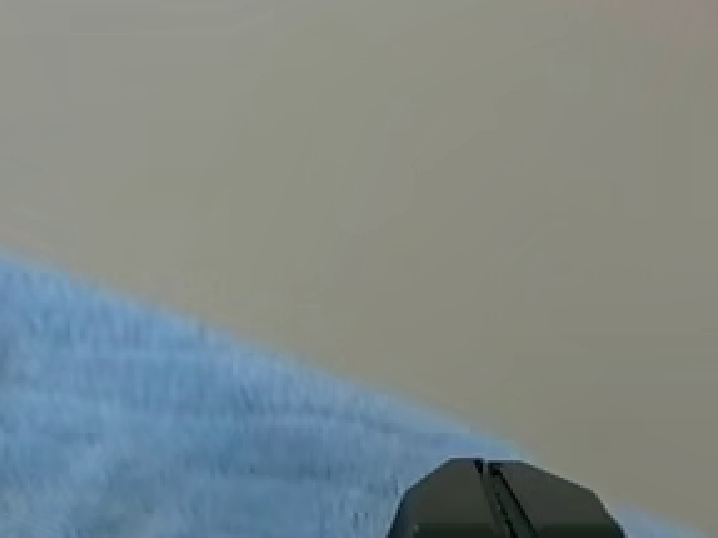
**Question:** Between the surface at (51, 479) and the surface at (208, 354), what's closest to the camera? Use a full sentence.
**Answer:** Between the surface at (208, 354) and the surface at (51, 479), the nearer to the camera turns out to be the surface at (51, 479).

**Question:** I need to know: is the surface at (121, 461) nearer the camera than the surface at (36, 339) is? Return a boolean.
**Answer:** true

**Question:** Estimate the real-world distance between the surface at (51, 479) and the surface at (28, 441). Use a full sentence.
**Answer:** The estimated distance from the surface at (28, 441) to the surface at (51, 479) is 0.4 inches.

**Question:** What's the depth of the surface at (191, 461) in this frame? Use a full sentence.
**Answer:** The z-distance from the camera to the surface at (191, 461) is 5.4 inches.

